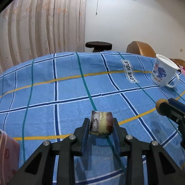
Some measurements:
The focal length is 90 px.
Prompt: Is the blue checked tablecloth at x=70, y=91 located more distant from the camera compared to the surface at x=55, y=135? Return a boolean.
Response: True

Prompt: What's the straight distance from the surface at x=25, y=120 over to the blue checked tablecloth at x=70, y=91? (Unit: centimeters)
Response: About 12.7 cm.

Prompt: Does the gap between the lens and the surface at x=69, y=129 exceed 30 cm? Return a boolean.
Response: False

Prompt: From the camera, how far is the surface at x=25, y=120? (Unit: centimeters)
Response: About 13.8 cm.

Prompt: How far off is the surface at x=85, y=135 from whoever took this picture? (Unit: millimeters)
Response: About 84 mm.

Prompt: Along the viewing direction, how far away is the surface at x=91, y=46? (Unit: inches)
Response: About 68.9 in.

